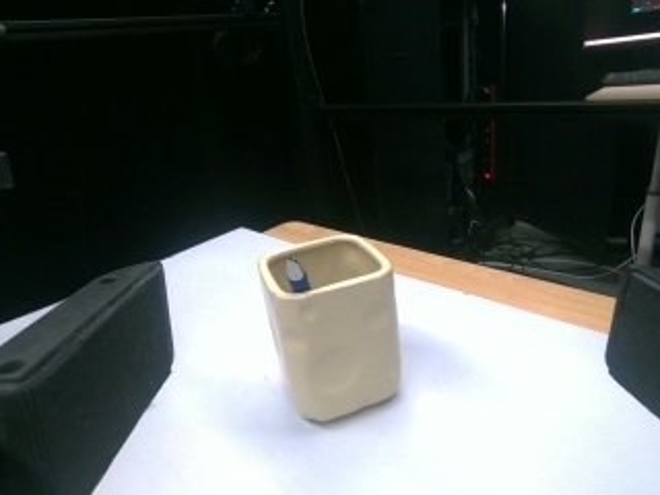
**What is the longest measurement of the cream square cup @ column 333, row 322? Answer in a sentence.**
That's around 126 mm.

